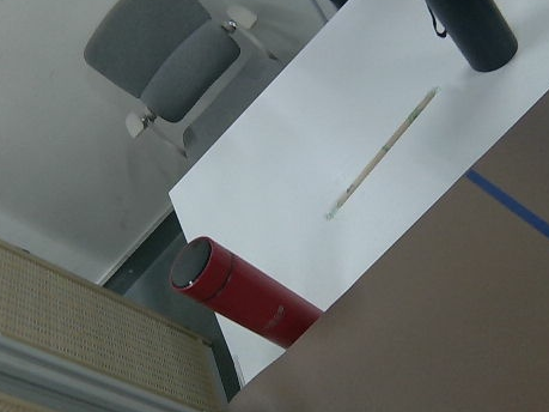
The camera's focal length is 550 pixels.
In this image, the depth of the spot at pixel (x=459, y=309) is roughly 18 inches.
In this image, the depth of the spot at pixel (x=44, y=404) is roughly 21 inches.
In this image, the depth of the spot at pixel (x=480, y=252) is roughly 18 inches.
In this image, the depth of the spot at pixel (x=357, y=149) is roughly 31 inches.
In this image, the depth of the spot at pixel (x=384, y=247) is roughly 26 inches.
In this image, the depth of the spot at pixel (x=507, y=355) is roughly 16 inches.
